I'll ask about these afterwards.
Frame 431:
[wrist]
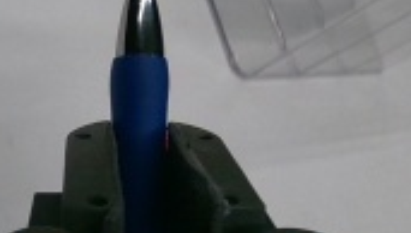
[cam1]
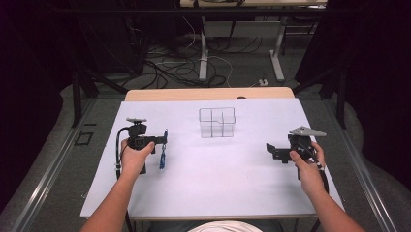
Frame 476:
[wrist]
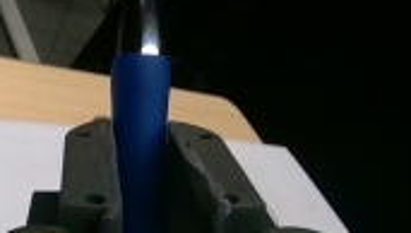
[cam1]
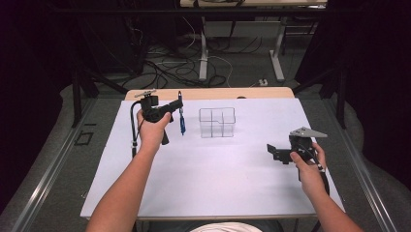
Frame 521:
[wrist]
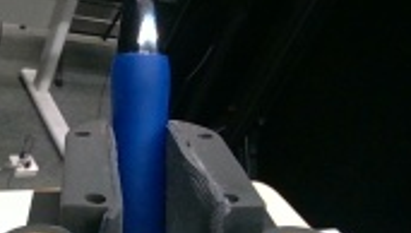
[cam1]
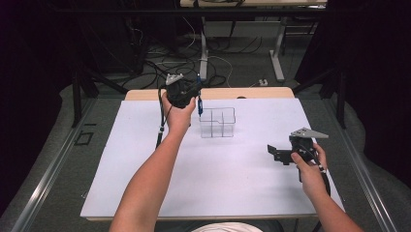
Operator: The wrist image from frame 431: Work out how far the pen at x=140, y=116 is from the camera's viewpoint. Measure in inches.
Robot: 3.8 inches
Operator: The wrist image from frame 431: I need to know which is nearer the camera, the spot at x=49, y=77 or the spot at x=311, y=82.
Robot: The spot at x=49, y=77
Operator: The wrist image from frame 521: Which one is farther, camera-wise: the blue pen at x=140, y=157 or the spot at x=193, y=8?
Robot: The spot at x=193, y=8
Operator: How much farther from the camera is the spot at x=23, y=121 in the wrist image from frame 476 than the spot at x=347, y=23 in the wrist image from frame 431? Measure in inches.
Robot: 7.1 inches
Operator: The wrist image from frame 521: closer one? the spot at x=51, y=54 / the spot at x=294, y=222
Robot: The spot at x=294, y=222
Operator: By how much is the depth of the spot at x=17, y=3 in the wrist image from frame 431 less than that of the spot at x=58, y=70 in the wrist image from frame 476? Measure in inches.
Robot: 11.9 inches
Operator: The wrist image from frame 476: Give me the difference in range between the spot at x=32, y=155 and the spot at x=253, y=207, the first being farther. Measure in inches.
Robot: 10.8 inches
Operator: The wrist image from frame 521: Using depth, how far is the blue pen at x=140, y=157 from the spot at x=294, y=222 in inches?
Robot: 19.6 inches
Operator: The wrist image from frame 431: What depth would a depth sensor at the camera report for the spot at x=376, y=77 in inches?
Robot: 13.0 inches
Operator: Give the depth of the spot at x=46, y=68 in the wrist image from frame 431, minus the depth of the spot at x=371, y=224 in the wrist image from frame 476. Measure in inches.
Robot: -40.4 inches
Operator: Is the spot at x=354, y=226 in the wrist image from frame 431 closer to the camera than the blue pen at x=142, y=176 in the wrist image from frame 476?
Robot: No
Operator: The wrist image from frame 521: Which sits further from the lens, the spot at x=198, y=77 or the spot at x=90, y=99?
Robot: The spot at x=90, y=99
